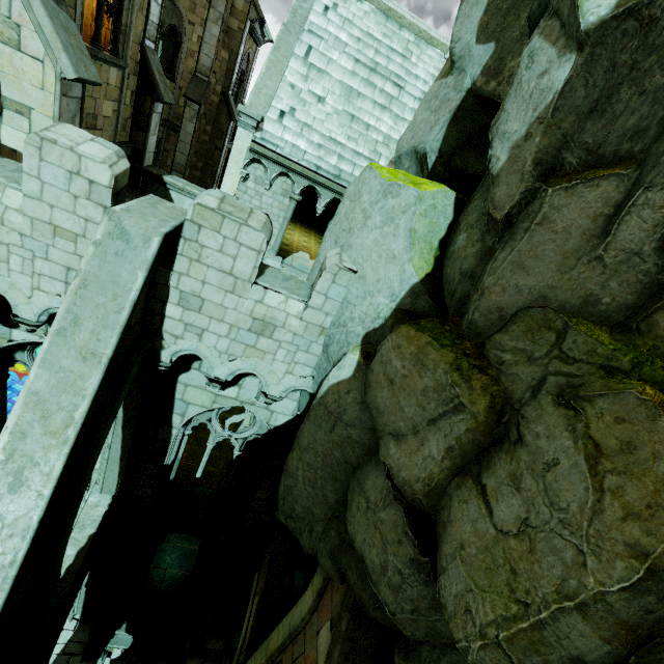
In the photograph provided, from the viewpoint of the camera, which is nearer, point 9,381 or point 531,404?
point 531,404

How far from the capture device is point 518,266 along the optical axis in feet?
14.1

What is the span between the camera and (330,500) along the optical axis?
6.42m

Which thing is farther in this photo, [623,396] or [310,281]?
[310,281]

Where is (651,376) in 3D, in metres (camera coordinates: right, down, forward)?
(3.15, 0.43, 3.27)

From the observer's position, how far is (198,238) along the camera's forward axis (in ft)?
18.4

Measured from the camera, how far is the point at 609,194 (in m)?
3.73

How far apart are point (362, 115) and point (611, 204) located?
1065cm

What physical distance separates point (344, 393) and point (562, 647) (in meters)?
3.72

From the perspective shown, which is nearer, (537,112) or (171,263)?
(537,112)

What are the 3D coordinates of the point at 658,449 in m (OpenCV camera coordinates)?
(2.62, 0.95, 2.67)

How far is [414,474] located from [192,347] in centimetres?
477

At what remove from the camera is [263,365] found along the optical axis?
698cm

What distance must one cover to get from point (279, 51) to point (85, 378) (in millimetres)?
12193

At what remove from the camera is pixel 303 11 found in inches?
467

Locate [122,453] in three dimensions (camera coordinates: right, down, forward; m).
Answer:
(-5.73, 3.34, 9.10)

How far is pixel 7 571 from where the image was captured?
4.48 meters

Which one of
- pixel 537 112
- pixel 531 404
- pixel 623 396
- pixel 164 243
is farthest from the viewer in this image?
pixel 164 243

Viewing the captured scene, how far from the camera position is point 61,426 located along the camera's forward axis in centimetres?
474

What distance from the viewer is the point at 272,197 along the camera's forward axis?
11.3m

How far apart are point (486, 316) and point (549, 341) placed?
896 mm

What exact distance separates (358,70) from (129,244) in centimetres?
1170

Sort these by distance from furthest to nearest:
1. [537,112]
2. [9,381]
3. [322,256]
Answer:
[9,381], [322,256], [537,112]
